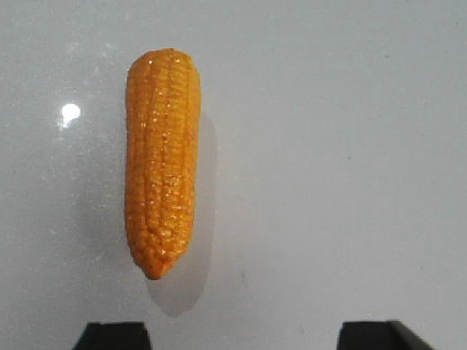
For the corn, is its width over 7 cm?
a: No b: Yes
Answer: a
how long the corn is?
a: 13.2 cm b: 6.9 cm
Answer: a
